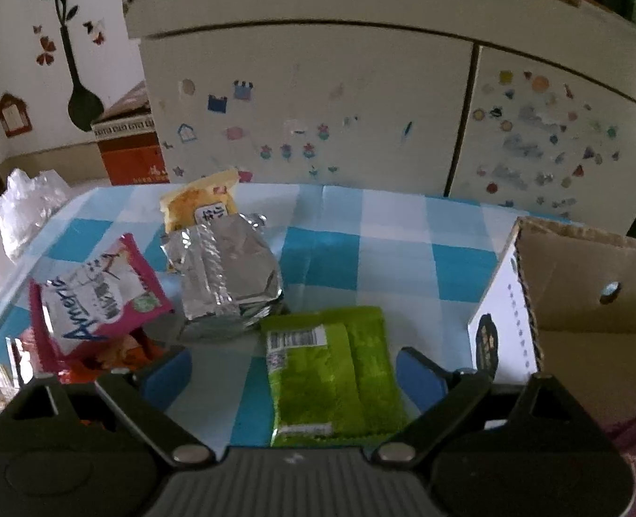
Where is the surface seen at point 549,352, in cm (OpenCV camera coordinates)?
(14.3, 5.6, 17.5)

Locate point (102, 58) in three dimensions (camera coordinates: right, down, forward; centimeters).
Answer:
(-50.8, -49.2, 62.2)

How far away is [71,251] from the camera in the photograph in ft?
0.818

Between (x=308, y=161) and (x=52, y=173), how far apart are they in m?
0.713

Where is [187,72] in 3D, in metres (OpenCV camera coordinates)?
(-0.101, -0.149, 0.235)

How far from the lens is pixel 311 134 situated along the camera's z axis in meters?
0.270

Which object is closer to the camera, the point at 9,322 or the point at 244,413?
the point at 244,413

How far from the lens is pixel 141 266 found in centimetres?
18.7

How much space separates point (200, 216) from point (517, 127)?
263mm

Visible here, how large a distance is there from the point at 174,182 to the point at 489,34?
0.305 meters

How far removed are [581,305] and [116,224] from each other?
363mm

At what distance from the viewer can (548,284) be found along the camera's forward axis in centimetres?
16.4

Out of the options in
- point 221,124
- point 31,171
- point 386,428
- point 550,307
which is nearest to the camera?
point 386,428

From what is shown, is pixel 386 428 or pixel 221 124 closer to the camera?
pixel 386 428

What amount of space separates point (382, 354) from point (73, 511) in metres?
0.159

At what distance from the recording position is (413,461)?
0.054 m

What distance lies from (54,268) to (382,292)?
264 millimetres

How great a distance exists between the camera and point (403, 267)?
23.6 centimetres

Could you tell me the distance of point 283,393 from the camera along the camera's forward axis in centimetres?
15.6

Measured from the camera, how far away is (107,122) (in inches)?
17.13

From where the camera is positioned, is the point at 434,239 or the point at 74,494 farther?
the point at 434,239

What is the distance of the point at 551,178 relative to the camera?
26.7cm

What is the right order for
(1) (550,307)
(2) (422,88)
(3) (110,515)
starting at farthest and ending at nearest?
(2) (422,88), (1) (550,307), (3) (110,515)
